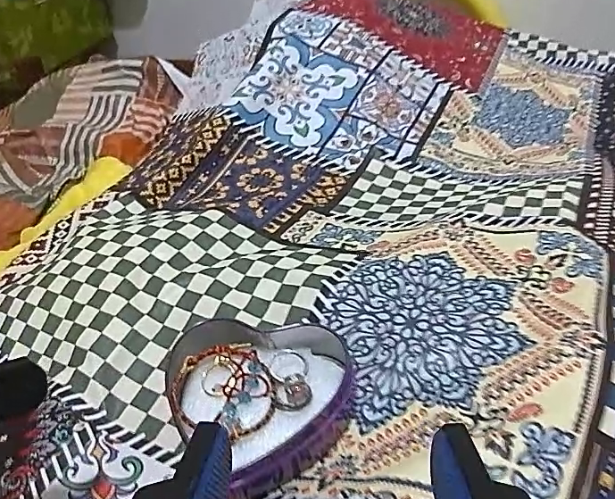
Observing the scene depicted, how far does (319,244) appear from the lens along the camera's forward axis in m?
0.418

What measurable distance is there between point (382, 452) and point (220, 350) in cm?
10.5

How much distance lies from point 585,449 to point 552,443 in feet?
0.057

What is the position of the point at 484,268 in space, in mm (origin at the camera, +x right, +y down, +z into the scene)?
(115, 11, 348)

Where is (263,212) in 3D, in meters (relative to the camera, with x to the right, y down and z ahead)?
(-0.036, -0.030, 0.449)

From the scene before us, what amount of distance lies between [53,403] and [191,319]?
105mm

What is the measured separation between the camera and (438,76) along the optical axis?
614 mm

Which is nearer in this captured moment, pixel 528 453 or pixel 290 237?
pixel 528 453

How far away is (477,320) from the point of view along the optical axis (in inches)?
12.12

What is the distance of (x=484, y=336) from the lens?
0.982ft

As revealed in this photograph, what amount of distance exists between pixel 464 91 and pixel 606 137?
17.6 cm

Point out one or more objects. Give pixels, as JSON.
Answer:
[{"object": "bracelet", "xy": [245, 391]}]

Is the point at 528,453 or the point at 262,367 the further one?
the point at 262,367

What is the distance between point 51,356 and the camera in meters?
0.337

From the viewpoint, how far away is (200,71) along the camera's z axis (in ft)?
2.089

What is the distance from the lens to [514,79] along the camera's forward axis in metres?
0.645

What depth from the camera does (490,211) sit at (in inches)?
15.90

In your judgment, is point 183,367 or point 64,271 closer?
point 183,367
